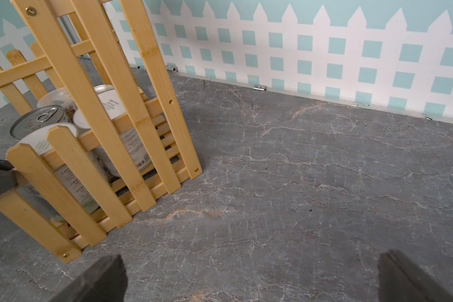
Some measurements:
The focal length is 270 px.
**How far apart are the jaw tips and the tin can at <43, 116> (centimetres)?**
37.4

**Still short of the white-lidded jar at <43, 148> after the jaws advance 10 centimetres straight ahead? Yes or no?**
Yes.

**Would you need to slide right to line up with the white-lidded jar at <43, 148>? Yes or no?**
No.

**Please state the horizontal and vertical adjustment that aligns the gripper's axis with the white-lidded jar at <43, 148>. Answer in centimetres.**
left by 23.4, down by 7.2

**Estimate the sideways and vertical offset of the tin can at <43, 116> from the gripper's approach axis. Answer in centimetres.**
left by 27.1, down by 6.3

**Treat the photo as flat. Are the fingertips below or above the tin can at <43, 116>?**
Below.

